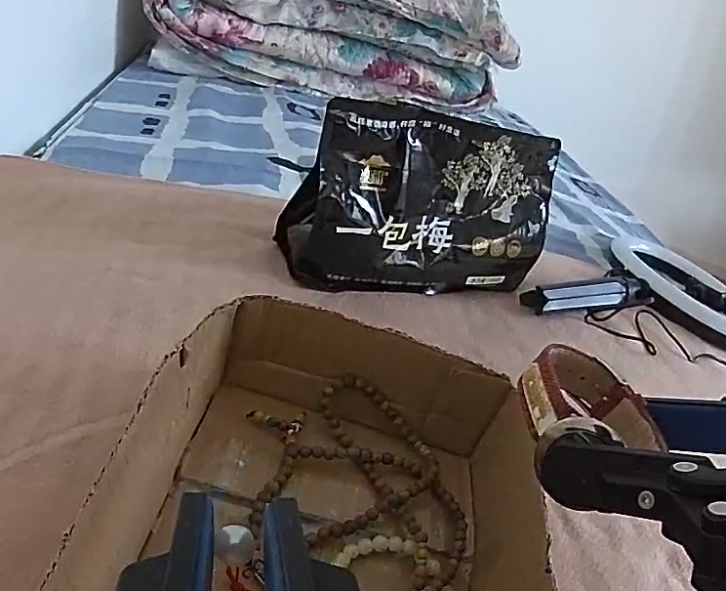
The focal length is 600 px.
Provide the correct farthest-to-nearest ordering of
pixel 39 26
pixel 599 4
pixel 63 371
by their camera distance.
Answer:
pixel 599 4 > pixel 39 26 > pixel 63 371

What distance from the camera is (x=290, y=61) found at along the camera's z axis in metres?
1.087

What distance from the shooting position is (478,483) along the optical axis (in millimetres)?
314

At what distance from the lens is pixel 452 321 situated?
1.599 ft

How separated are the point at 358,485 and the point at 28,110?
0.578m

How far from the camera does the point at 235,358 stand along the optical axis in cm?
33.0

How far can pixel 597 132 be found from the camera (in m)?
1.785

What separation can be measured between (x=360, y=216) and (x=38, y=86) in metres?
0.451

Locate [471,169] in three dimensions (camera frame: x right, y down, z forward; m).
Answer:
(0.092, -0.103, 0.485)

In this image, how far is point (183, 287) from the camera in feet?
1.367

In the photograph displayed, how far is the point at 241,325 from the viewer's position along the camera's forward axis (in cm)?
31.9

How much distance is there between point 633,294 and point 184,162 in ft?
1.747

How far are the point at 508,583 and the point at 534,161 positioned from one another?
0.376 m

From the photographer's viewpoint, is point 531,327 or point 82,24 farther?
point 82,24

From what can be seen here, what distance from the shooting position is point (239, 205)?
0.546 meters

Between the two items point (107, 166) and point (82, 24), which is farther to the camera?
point (82, 24)

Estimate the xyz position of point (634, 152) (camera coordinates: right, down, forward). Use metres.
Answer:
(0.925, -0.484, 1.838)

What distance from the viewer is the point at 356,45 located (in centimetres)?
111.2

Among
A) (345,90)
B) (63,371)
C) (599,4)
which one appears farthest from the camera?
(599,4)

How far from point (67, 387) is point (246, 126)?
615 mm

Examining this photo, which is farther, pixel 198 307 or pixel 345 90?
pixel 345 90

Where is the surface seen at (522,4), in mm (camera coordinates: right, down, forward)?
(488, -825, 1542)

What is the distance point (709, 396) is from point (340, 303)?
39.2 centimetres
